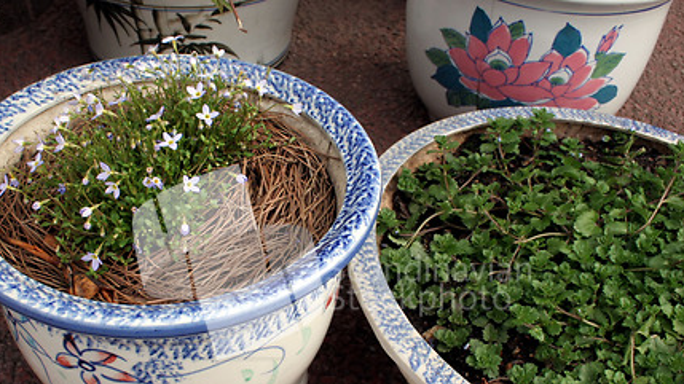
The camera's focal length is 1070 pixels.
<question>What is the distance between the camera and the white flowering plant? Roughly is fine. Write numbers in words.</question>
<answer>ninety centimetres</answer>
